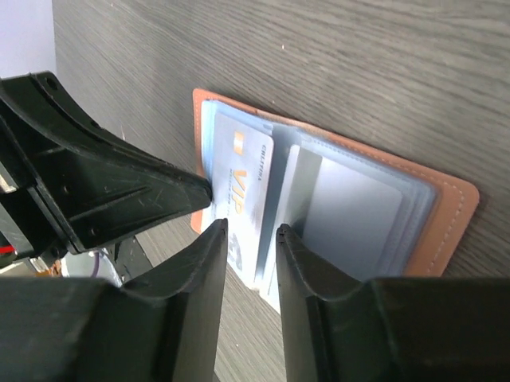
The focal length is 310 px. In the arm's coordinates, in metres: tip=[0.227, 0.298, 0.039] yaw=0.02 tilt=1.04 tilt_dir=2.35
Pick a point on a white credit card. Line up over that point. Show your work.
White credit card: at (241, 149)
Where the gripper would land: (271, 222)
Offset right in the picture ~ -0.021 m
Offset up in the picture ~ 0.036 m
Picture right, in the arm's axes = (cos(yaw), sin(yaw)) = (cos(0.02), sin(0.02)) = (1.000, 0.020)
Picture up, in the arm's axes = (-sin(yaw), cos(yaw)) = (-0.020, 1.000)
Move = offset right * picture right + offset up * picture up = -0.021 * (1.000, 0.020) + 0.036 * (-0.020, 1.000) = (-0.022, 0.036) m
Target = tip + move = (0.227, 0.298) + (-0.022, 0.036) = (0.205, 0.334) m
Length of the move = sqrt((-0.022)**2 + 0.036**2) = 0.042 m
Lined up already (within 0.02 m)? 0.042 >= 0.02, so no
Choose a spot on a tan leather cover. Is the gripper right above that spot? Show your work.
Tan leather cover: at (457, 195)
Where the gripper would land: (271, 222)
Offset right in the picture ~ 0.079 m
Offset up in the picture ~ 0.026 m
Picture right, in the arm's axes = (cos(yaw), sin(yaw)) = (cos(0.02), sin(0.02)) = (1.000, 0.020)
Picture up, in the arm's axes = (-sin(yaw), cos(yaw)) = (-0.020, 1.000)
Move = offset right * picture right + offset up * picture up = 0.079 * (1.000, 0.020) + 0.026 * (-0.020, 1.000) = (0.078, 0.028) m
Target = tip + move = (0.227, 0.298) + (0.078, 0.028) = (0.305, 0.326) m
Length of the move = sqrt(0.078**2 + 0.028**2) = 0.083 m
Lined up (within 0.02 m)? 0.083 >= 0.02, so no
